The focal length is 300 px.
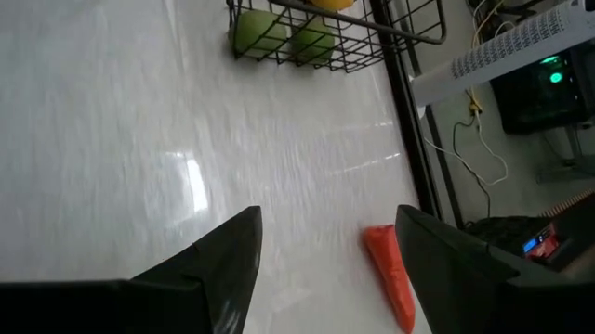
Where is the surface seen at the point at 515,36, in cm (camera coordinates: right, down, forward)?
(85.1, -52.8, 118.7)

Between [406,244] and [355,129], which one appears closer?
[406,244]

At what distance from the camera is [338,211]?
0.349 meters

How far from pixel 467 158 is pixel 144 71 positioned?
2068 mm

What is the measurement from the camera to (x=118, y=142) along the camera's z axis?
24.8 centimetres

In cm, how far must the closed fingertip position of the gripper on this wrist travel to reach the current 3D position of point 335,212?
24.1

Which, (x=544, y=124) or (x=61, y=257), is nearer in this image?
(x=61, y=257)

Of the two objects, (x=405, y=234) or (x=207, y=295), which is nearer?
(x=207, y=295)

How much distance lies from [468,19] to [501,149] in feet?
3.240

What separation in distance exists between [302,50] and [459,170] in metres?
1.839

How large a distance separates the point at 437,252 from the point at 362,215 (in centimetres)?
29.2

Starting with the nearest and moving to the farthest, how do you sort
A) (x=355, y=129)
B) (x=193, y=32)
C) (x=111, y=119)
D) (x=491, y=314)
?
(x=491, y=314)
(x=111, y=119)
(x=193, y=32)
(x=355, y=129)

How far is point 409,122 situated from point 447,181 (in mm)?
1552

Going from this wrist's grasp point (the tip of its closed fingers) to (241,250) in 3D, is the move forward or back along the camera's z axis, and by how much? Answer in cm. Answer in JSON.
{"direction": "back", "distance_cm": 2.8}

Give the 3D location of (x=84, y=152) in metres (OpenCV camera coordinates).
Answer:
(-0.169, -0.013, 0.235)

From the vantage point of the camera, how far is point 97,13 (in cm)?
25.8

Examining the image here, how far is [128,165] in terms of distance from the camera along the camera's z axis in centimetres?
24.9

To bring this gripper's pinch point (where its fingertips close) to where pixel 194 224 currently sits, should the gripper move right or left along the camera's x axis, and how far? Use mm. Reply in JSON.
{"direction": "left", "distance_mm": 104}

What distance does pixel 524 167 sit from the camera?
2332mm

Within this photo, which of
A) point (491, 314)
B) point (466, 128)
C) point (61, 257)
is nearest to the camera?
point (491, 314)

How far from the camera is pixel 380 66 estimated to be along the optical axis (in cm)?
43.2

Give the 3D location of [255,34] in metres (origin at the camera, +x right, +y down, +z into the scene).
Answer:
(-0.044, -0.132, 0.294)

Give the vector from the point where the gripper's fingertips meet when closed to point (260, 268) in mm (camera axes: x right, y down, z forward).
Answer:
(-49, 76, 180)

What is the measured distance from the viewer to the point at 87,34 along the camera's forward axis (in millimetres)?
251

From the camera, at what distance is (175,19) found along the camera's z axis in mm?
292

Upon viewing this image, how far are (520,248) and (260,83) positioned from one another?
62.33 inches

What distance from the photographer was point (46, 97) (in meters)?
0.229
